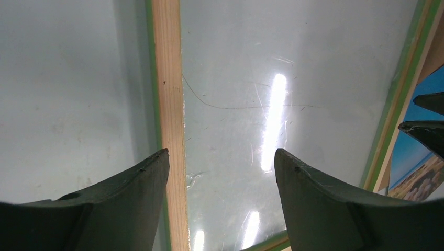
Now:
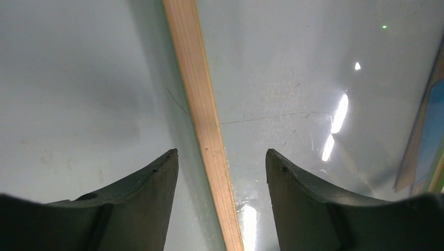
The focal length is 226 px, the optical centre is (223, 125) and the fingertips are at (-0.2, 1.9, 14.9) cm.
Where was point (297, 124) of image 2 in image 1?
[293, 115]
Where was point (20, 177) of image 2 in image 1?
[32, 147]
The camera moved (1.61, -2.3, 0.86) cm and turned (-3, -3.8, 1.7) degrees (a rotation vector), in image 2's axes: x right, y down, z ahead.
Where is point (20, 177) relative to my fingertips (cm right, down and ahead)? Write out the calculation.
In image 1: (32, 147)
Lens distortion: small
Corrected for the turn = (32, 147) rotated by (3, 3.8, -1.7) degrees = (58, 139)
Disparity in x = 58 - 20 = 38 px
Pixels from centre = 58 - 223 = -165 px
Depth = (focal length * move right - pixels from centre * move ahead) / disparity = (226 * 1.61 - (-165) * 0.86) / 38 = (363.86 - (-141.9)) / 38 = 505.76 / 38 = 13.3 cm
Right of the camera ~ -12.1 cm
Down from the camera ~ 3.1 cm
Offset = (right, down, depth) - fingertips = (-12.1, 3.1, 13.3) - (-0.2, 1.9, 14.9) = (-11.9, 1.2, -1.6) cm
Would the fingertips close on that exact spot? no
